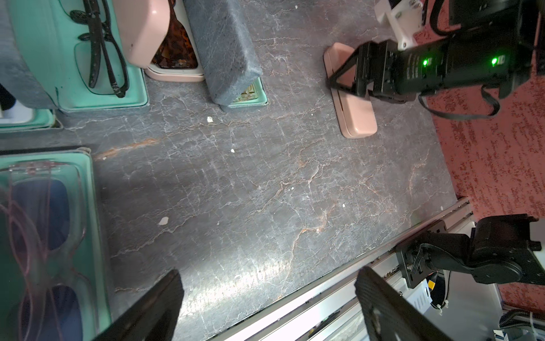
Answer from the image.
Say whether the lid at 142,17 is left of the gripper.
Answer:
Yes.
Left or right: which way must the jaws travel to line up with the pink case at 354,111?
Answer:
right
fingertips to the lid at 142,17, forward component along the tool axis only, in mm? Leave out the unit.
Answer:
118
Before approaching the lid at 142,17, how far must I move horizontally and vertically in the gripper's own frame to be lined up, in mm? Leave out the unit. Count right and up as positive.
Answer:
-98, 119
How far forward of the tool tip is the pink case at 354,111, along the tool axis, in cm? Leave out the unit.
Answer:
27.1
